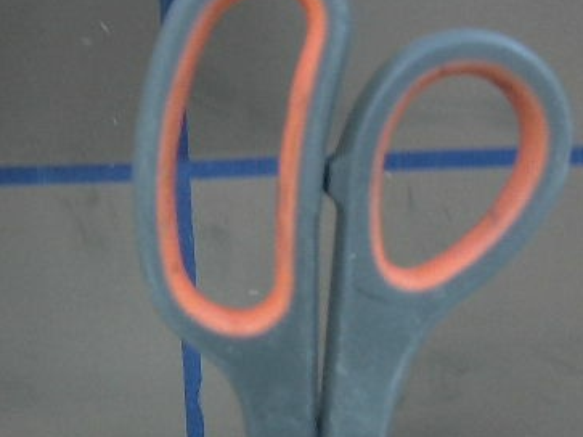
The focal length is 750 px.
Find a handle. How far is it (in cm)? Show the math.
Pixel: (260, 344)
Edge pixels: (135, 209), (317, 224)
Span in pixels = √((317 − 135)² + (224 − 209)²) = 183 px
Physical span ≈ 3.5 cm
Distance from the camera = focal length × physical span / span in pixels = 750 × 3.5 / 183 = 14.3 cm
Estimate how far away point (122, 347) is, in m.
0.41
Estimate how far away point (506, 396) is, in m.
0.41
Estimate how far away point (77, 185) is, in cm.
39.0
